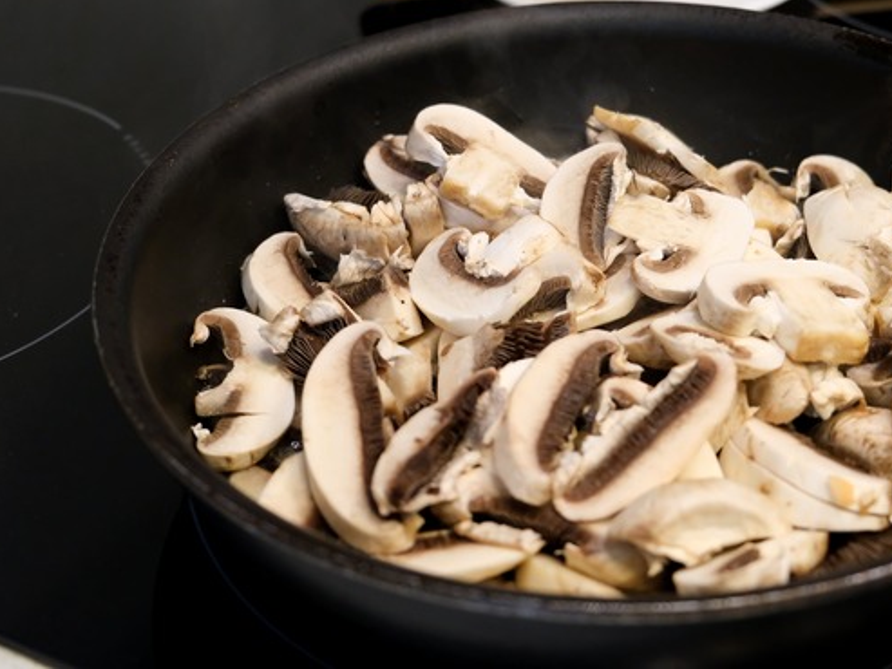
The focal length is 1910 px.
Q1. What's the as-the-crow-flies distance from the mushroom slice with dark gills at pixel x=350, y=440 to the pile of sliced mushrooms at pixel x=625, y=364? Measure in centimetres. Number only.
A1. 7.0

